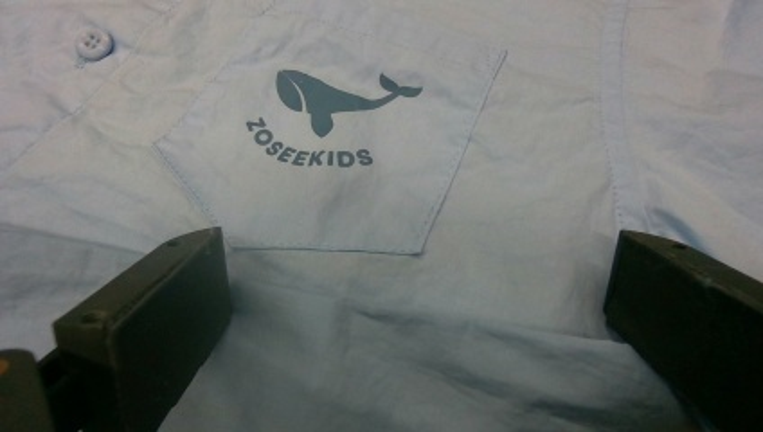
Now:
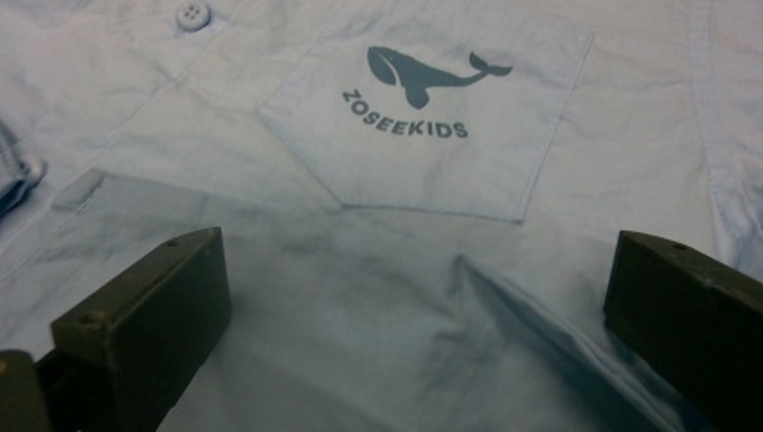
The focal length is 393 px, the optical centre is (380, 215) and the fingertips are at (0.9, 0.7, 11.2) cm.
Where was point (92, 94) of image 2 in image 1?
out of view
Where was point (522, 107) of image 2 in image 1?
[430, 129]
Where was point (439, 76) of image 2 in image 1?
[348, 100]
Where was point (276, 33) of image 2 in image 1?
[182, 60]
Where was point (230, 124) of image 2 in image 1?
[125, 161]
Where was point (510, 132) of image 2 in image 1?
[415, 157]
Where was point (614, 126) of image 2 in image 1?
[522, 147]
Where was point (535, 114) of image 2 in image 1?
[443, 136]
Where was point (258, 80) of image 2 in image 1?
[159, 111]
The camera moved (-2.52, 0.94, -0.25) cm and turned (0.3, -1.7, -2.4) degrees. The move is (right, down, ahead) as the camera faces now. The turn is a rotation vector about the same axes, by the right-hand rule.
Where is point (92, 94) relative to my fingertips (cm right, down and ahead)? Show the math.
Match in image 1: out of view, so can't triangulate
Estimated depth ~ 12.5 cm
Right of the camera = (x - centre x) * depth / focal length = (92 - 380) * 12.5 / 393 = -9.2 cm
Down from the camera = (y - centre y) * depth / focal length = (94 - 215) * 12.5 / 393 = -3.8 cm
From the fingertips = (right, down, depth) - fingertips = (-9.2, -3.8, 12.5) - (0.9, 0.7, 11.2) = (-10.1, -4.5, 1.3) cm
If I closed now, would that point be between the fingertips? no
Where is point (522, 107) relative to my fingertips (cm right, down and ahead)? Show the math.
Match in image 1: (430, 129)
Lens distortion: small
Without the rotation = (430, 129) rotated by (-0.3, 1.7, 2.4) degrees = (445, 133)
Parallax in x = 445 - 522 = -77 px
Pixels from centre = 445 - 380 = 65 px
Depth = (focal length * move right - pixels from centre * move ahead) / parallax = (393 * (-2.52) - 65 * (-0.25)) / (-77) = (-990.36 - (-16.25)) / (-77) = -974.11 / (-77) = 12.7 cm
Right of the camera = (x - centre x) * depth / focal length = (522 - 380) * 12.7 / 393 = 4.6 cm
Down from the camera = (y - centre y) * depth / focal length = (107 - 215) * 12.7 / 393 = -3.5 cm
From the fingertips = (right, down, depth) - fingertips = (4.6, -3.5, 12.7) - (0.9, 0.7, 11.2) = (3.7, -4.2, 1.5) cm
If I closed now, would that point be between the fingertips? no
